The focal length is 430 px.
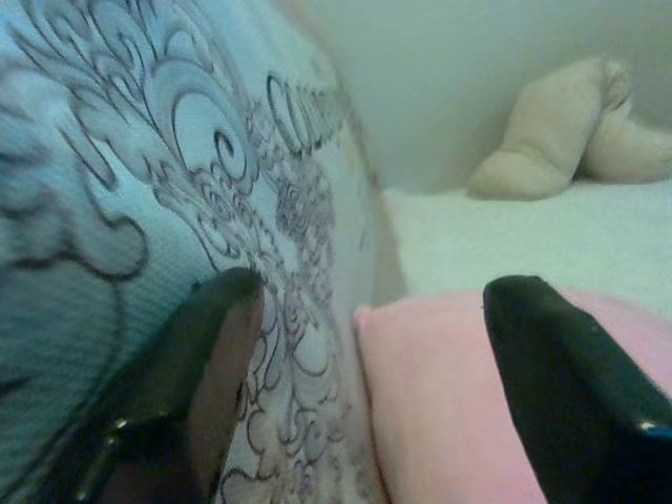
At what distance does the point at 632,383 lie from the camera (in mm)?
61

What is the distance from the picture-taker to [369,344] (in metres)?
0.33

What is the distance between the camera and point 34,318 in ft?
0.21

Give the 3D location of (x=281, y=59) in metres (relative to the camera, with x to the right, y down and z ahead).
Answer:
(-0.043, -0.144, 0.316)

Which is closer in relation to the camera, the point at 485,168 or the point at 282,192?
the point at 282,192

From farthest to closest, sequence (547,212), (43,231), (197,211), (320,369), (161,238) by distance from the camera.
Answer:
(547,212), (320,369), (197,211), (161,238), (43,231)

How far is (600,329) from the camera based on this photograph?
7.2 cm

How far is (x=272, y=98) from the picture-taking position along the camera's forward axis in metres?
0.26

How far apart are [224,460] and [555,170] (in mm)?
1042

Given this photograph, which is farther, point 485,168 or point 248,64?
point 485,168

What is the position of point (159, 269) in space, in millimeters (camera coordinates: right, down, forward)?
(-37, 3, 88)

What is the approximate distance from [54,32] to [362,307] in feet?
1.05

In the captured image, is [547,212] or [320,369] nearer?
[320,369]

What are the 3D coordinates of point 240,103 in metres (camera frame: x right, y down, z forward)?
(-0.045, -0.068, 0.194)

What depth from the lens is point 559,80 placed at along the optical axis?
0.98m

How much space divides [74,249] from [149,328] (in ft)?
0.07

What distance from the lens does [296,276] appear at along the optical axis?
0.20 m

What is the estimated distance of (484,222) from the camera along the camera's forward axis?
871 mm

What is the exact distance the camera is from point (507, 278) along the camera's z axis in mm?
99

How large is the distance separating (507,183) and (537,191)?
0.213 feet

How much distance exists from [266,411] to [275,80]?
0.22 metres

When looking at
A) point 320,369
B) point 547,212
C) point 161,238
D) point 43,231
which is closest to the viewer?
point 43,231

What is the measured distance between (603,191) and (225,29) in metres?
0.97
